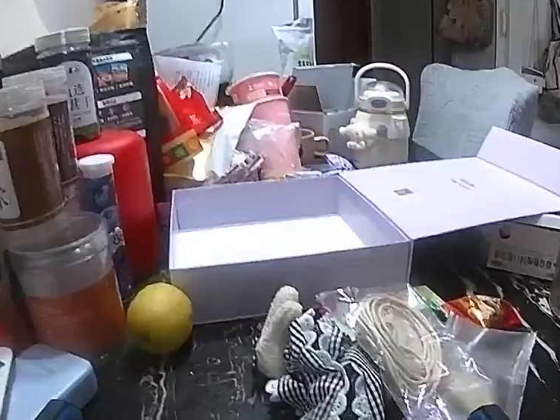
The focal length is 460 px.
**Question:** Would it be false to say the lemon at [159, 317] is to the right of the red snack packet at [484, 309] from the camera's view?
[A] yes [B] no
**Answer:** A

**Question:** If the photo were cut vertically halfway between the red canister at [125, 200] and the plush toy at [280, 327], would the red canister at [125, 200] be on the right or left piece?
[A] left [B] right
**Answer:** A

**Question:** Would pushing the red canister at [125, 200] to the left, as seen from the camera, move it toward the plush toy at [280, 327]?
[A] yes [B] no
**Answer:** B

